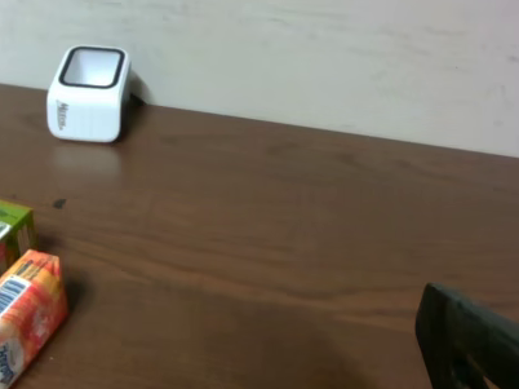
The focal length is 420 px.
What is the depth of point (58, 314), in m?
0.27
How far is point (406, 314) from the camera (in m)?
0.31
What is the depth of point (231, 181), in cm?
45.9
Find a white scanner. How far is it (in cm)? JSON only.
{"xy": [88, 96], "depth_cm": 48.5}
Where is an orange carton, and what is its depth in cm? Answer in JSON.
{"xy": [27, 291], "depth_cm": 24.0}
